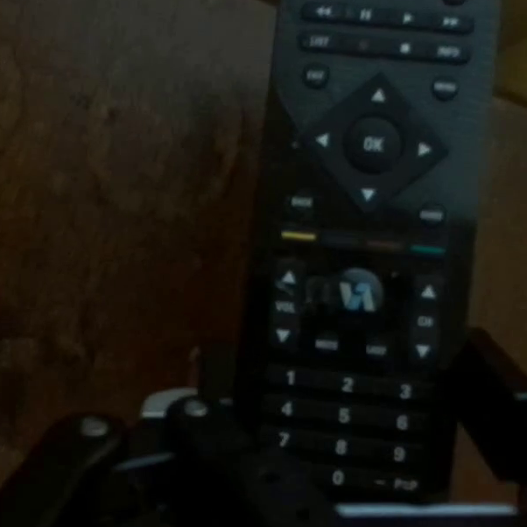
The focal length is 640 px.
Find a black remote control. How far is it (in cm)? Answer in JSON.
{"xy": [387, 28], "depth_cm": 15.5}
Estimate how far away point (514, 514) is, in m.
0.097
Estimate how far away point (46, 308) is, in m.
0.224
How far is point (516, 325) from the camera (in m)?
0.267
